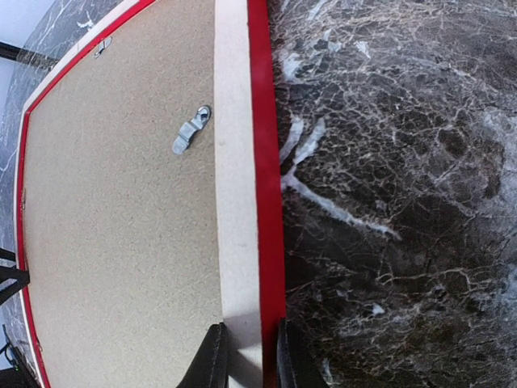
Please report the distance between the lens and the small metal clip located at <107, 42>.
1: 29.4cm
2: 16.7cm
2
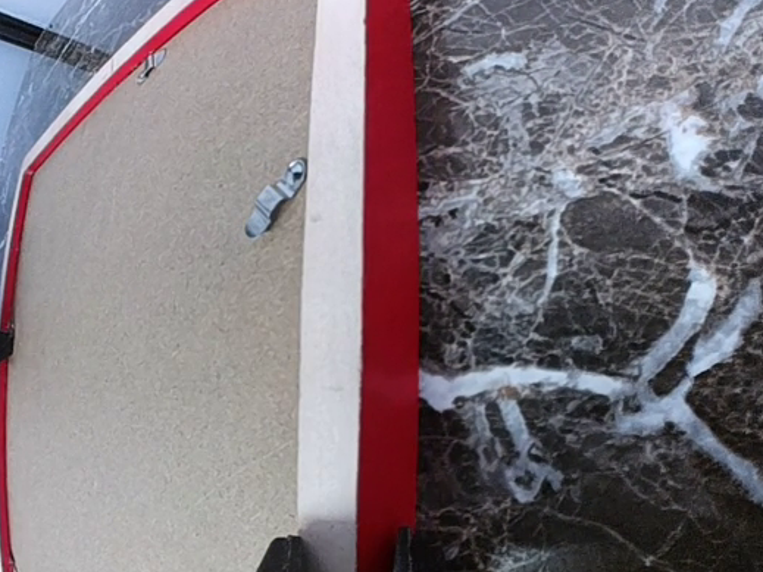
Please report the distance between the lens and the small metal clip located at <280, 191>.
1: 18.4cm
2: 12.5cm
3: 27.1cm
4: 40.0cm
2
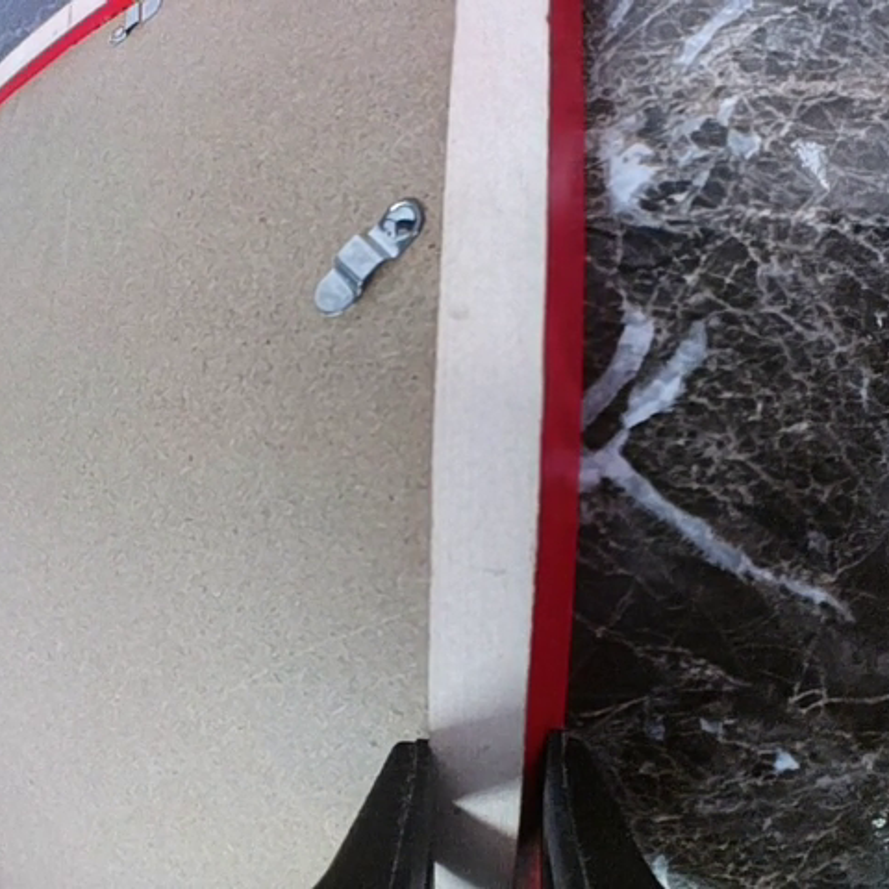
Please report the distance between the lens and the small metal clip located at <373, 249>.
1: 10.3cm
2: 16.2cm
1
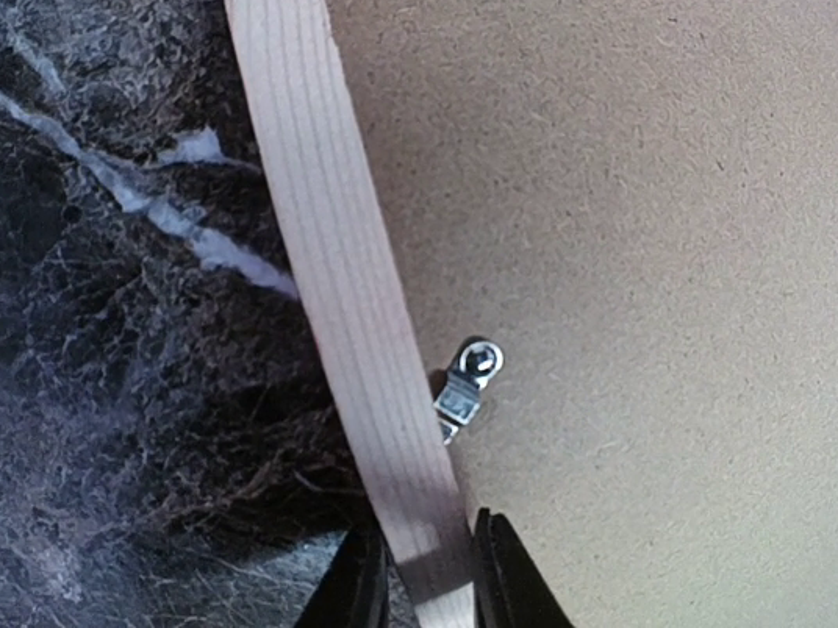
Please report the distance between the lens and the small metal turn clip located at <479, 361>.
1: 22.0cm
2: 98.7cm
3: 10.4cm
4: 46.6cm
3
